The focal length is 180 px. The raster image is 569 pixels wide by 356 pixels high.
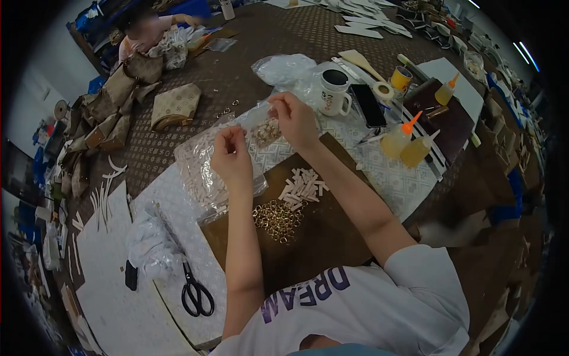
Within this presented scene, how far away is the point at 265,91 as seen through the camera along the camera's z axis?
1.948 ft

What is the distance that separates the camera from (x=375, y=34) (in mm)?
723

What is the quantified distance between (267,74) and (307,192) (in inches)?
17.66

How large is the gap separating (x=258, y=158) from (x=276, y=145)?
6.5cm

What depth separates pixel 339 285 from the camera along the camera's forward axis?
0.800 ft

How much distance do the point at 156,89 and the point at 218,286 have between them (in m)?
0.955

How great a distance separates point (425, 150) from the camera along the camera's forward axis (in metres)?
0.400

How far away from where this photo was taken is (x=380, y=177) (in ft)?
1.556

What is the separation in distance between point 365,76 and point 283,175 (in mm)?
540

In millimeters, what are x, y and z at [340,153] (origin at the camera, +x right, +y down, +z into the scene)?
(169, -85, 487)

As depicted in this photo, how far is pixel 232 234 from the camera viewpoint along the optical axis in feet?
1.114

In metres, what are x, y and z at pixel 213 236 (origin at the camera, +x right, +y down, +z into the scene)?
(-0.174, 0.136, 0.441)

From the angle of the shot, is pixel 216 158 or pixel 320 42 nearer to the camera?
pixel 216 158

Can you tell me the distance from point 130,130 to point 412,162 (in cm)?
116.3

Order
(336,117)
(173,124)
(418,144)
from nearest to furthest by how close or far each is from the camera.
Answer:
(418,144), (336,117), (173,124)

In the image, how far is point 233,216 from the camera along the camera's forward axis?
1.102 ft

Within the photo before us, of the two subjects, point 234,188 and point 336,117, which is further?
point 336,117

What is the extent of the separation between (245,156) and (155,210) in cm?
38.9

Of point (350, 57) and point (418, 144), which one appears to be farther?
point (350, 57)

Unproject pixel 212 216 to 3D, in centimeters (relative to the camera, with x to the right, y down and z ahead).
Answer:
(-18.2, 8.8, 45.9)

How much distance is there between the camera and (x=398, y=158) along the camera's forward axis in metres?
0.484

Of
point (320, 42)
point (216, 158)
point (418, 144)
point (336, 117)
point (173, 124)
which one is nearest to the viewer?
point (216, 158)

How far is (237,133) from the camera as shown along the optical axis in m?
0.327
